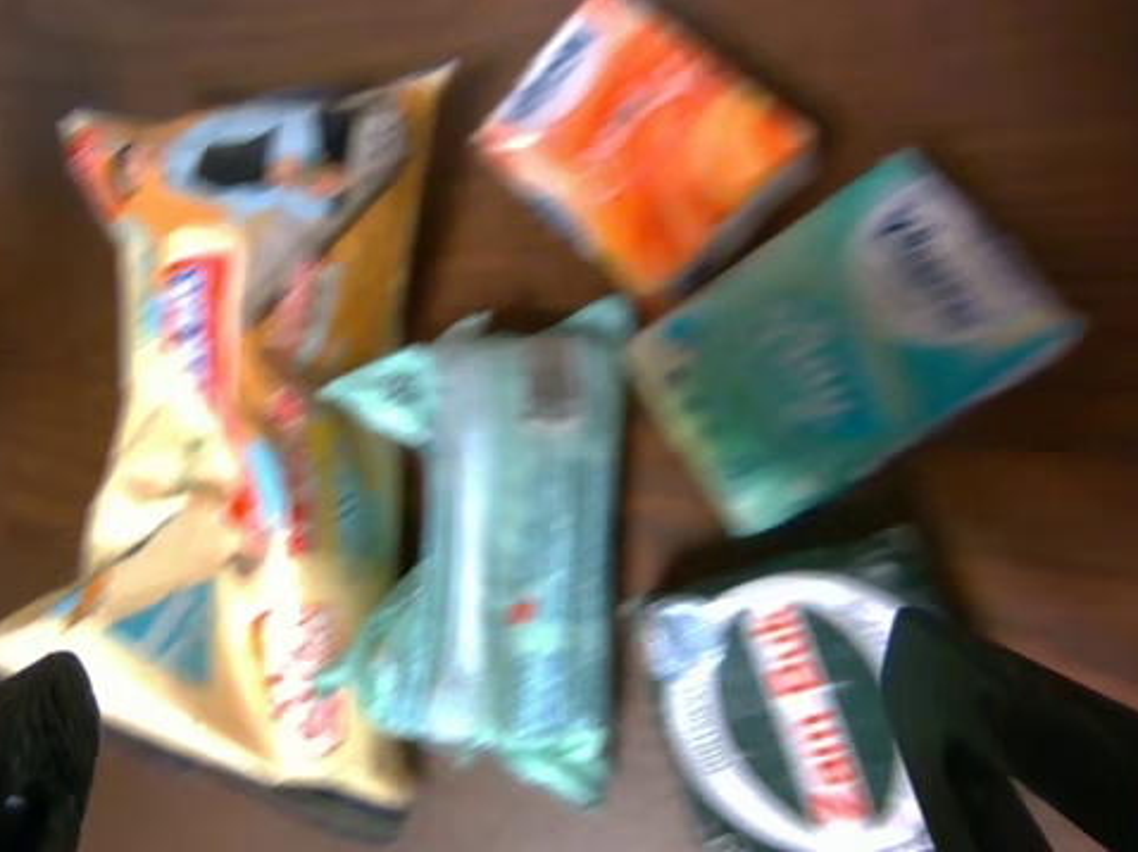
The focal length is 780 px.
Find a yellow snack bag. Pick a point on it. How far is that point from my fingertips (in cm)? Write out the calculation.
Where the fingertips would meet: at (464, 703), depth ≈ 9.5 cm
Yellow snack bag: at (253, 196), depth ≈ 19.8 cm
Forward = object depth - fingertip depth = 19.8 - 9.5 = 10.3 cm
Right of the fingertips ≈ -5.4 cm
Down from the fingertips ≈ -9.2 cm
Straight-line distance = √(forward² + right² + down²) = √(10.3² + (-5.4)² + (-9.2)²) = 14.8 cm
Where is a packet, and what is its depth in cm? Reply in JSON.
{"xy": [477, 665], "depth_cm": 17.5}
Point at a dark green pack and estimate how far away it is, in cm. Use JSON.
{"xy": [763, 641], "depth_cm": 16.2}
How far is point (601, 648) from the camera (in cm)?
18.4
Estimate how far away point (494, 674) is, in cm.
17.7
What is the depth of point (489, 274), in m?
0.233
